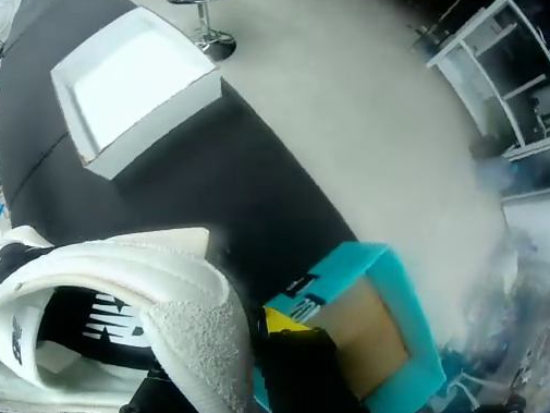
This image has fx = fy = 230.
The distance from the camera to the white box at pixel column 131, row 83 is 0.415 meters.
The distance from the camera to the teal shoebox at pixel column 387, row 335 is 0.424 meters.
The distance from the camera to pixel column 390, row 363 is 0.420 meters.
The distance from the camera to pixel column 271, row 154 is 0.441 meters.
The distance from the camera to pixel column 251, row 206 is 0.422 meters.
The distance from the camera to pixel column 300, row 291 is 0.348 meters.
